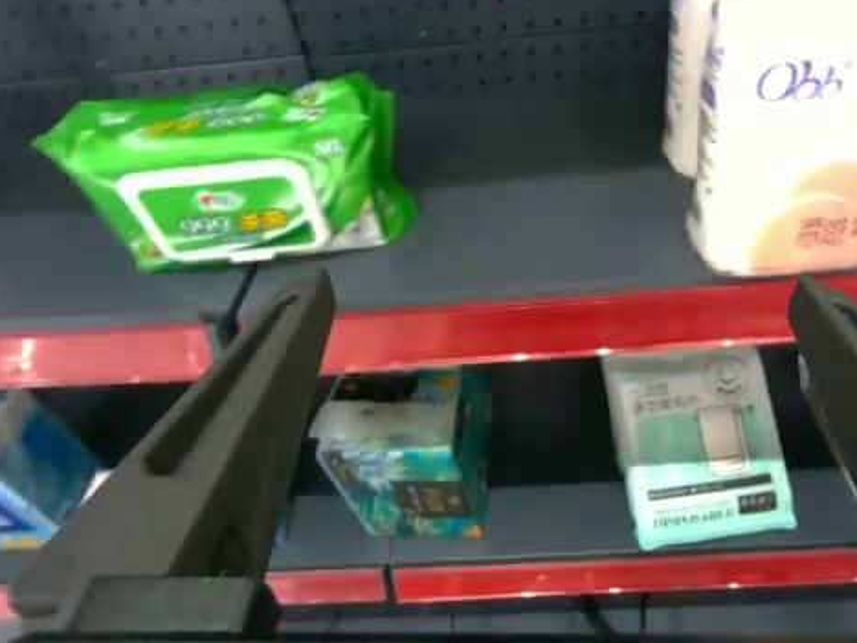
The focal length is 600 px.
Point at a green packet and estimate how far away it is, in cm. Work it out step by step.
Position in the image: (233, 175)
Edge pixels: (83, 190), (389, 158)
Apparent size = sqrt((389 - 83)^2 + (190 - 158)^2) = 308 px
Physical size: about 18.5 cm
Distance = focal length * physical size / apparent size = 600 * 18.5 / 308 = 36.0 cm
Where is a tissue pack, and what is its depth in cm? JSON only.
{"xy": [13, 462], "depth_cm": 59.9}
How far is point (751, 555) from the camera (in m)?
0.63
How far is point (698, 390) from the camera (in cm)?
66.0
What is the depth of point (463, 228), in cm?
42.6
